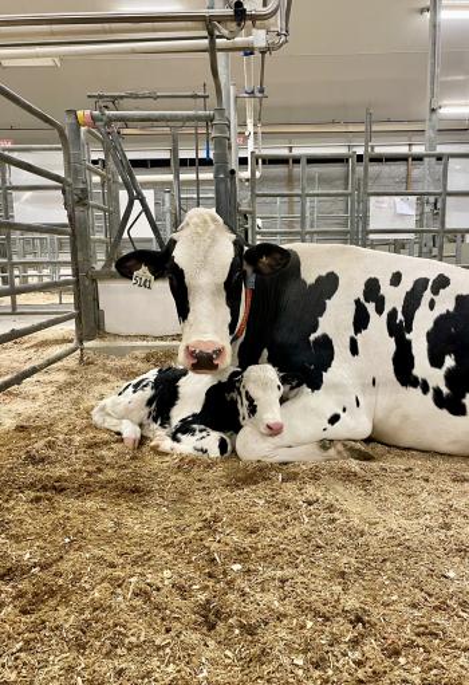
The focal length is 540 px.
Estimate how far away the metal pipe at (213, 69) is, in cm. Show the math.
Edge pixels: (209, 20), (219, 108)
True span ~ 39.3 cm
Apparent span = sqrt((219 - 209)**2 + (108 - 20)**2) = 89 px
Depth = focal length * true span / apparent span = 540 * 39.3 / 89 = 238.4 cm
